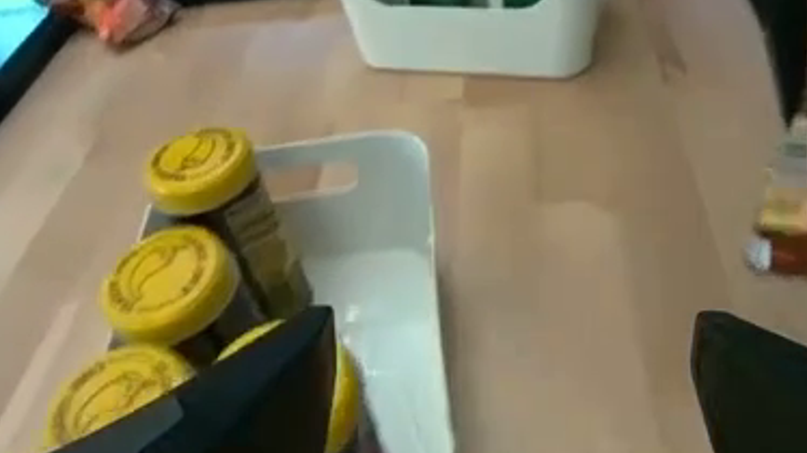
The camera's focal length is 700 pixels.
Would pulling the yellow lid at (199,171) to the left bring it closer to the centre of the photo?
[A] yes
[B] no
B
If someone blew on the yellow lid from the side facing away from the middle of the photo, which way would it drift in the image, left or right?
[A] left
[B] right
B
